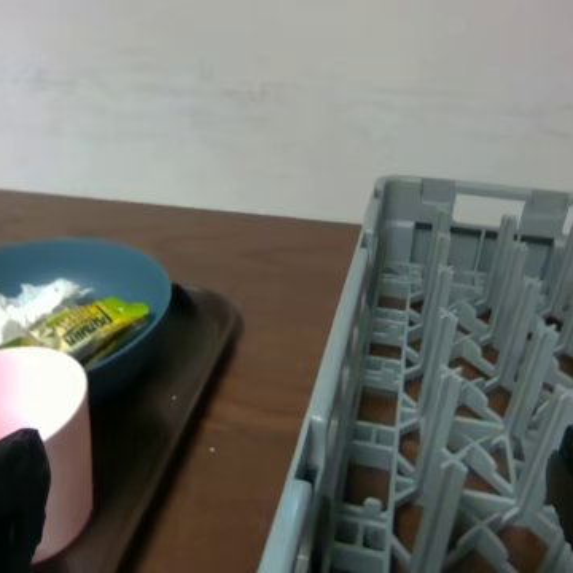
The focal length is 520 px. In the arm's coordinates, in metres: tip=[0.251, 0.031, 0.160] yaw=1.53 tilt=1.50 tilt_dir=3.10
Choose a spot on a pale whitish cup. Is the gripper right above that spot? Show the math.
Pale whitish cup: pixel (11, 390)
Spot straight below the gripper: below the picture
Offset right in the picture ≈ -0.137 m
Offset up in the picture ≈ 0.129 m
Picture right, in the arm's axes = (cos(yaw), sin(yaw)) = (cos(1.53), sin(1.53)) = (0.041, 0.999)
Picture up, in the arm's axes = (-sin(yaw), cos(yaw)) = (-0.999, 0.041)
Move = offset right × picture right + offset up × picture up = -0.137 × (0.041, 0.999) + 0.129 × (-0.999, 0.041) = (-0.134, -0.132) m
New position = tip + move = (0.251, 0.031) + (-0.134, -0.132) = (0.117, -0.101) m
Length of the move = √((-0.134)² + (-0.132)²) = 0.188 m
Lined up (within 0.02 m)? 0.188 ≥ 0.02, so no
